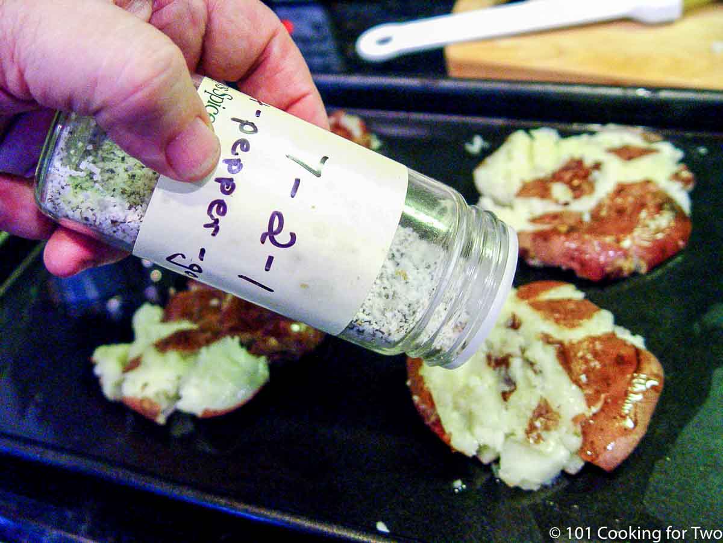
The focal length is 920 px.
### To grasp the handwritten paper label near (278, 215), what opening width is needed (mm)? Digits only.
51

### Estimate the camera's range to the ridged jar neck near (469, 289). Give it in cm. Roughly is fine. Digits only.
21

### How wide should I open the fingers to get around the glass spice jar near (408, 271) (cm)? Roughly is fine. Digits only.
4

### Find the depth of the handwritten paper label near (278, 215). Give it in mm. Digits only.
194

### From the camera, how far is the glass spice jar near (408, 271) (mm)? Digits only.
203

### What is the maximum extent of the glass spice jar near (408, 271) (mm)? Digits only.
106

